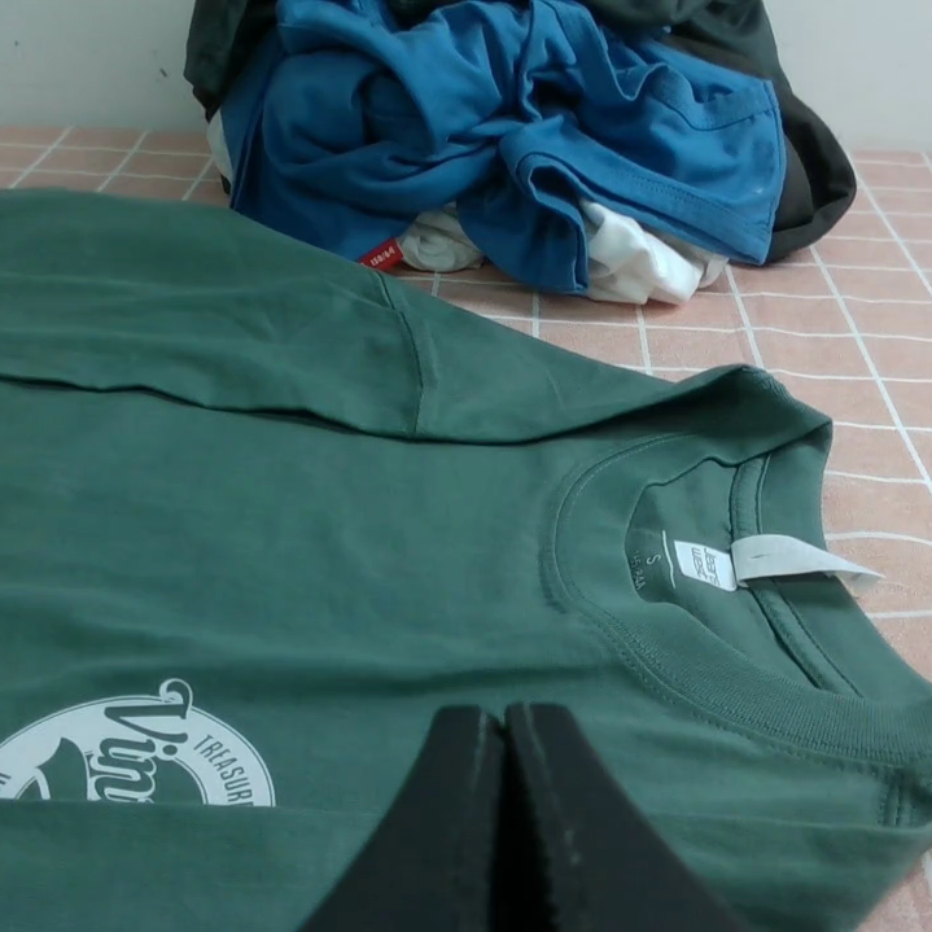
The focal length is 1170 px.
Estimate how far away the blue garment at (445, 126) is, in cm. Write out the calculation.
Actual size ≈ 26.1 cm
Endpoints: (231, 92), (782, 181)
Size in pixels = sqrt((782 - 231)^2 + (181 - 92)^2) = 558 px
Depth = focal length * actual size / size in pixels = 1170 * 26.1 / 558 = 54.7 cm
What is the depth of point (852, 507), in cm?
41.1
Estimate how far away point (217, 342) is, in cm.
47.3
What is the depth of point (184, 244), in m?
0.518
